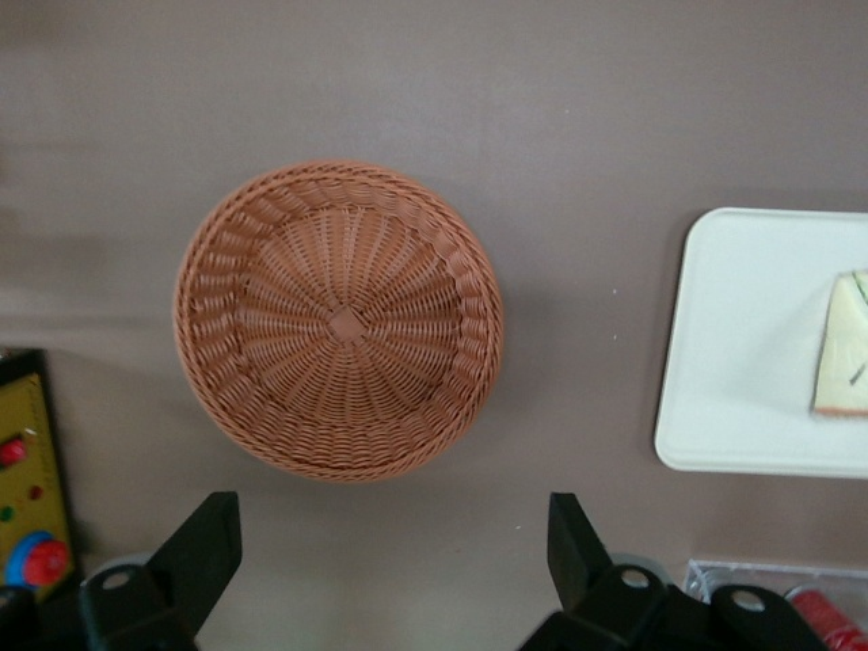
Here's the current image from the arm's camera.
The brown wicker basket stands 5.7 cm high.
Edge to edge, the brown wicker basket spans 29.1 cm.
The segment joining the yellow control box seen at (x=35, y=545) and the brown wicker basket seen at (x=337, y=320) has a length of 37.2 cm.
